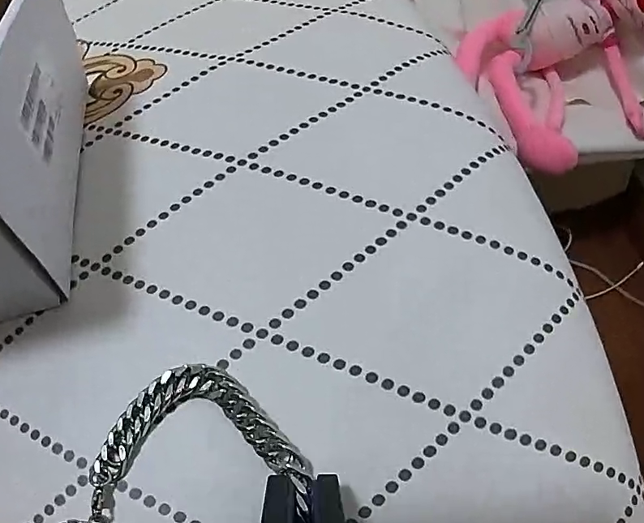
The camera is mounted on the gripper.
In this picture, how far from the camera is point column 60, row 203? [cm] Number only. -> 15.4
how far away is point column 587, row 374 from the camera in this shot
[cm] Number only. -> 13.7
Between point column 60, row 203 and point column 587, row 374, how far is it? [cm] Number only. -> 18.0
